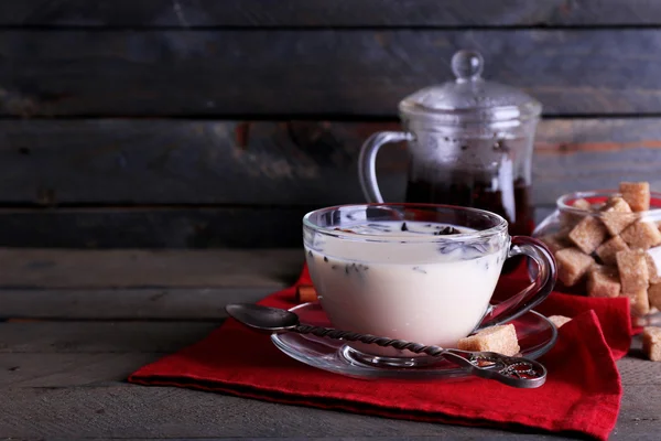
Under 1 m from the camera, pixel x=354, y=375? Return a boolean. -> True
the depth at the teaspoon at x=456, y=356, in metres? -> Around 0.544 m.
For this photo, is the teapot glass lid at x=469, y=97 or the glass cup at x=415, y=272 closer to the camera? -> The glass cup.
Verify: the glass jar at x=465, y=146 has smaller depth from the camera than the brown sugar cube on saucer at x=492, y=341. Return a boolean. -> False
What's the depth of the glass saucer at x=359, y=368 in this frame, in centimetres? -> Around 54.7 cm.
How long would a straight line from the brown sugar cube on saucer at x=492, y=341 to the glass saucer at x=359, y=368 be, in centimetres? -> Around 6.4 cm.
